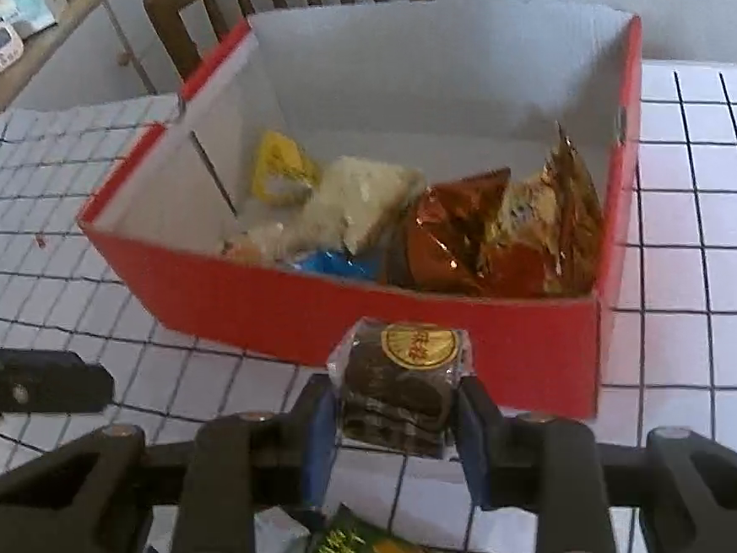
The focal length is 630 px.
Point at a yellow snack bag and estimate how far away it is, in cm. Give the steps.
Location: (284, 173)
Edges: (280, 205), (293, 141)
Apparent span = sqrt((293 - 280)**2 + (205 - 141)**2) = 65 px
Physical span ~ 4.6 cm
Distance = focal length * physical span / apparent span = 630 * 4.6 / 65 = 44.6 cm
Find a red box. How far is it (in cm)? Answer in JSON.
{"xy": [440, 89], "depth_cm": 42.6}
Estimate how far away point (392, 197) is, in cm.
37.1
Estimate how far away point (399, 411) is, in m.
0.14
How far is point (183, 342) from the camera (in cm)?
38.5
